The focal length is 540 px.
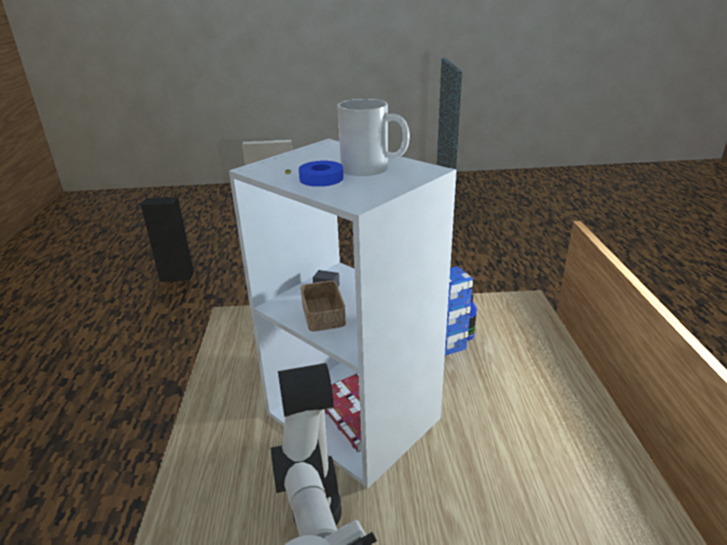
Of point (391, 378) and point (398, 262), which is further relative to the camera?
point (391, 378)

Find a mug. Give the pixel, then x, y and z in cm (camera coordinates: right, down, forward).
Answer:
[367, 136], at (0.6, -21.4, 84.7)

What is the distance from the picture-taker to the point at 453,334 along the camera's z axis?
52.68 inches

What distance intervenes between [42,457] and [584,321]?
2078 millimetres

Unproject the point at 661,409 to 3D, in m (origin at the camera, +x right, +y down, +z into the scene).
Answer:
(0.630, 0.289, 1.139)

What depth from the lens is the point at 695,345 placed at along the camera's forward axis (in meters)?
1.027

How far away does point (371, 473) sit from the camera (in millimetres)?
1015

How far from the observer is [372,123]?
33.04 inches

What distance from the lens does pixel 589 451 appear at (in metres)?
1.086

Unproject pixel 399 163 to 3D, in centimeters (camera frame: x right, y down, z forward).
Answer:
(6.2, -19.0, 93.2)

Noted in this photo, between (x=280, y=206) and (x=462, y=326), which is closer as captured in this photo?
(x=280, y=206)

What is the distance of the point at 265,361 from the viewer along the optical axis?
3.690 ft

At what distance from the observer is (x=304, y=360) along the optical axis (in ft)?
4.009

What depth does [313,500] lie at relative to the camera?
732mm

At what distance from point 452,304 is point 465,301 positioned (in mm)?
38

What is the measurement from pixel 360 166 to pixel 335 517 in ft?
1.987

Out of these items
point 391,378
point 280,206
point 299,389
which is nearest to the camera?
point 299,389

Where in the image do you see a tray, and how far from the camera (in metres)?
[323, 302], 1.058 metres

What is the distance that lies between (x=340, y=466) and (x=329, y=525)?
37.0 centimetres
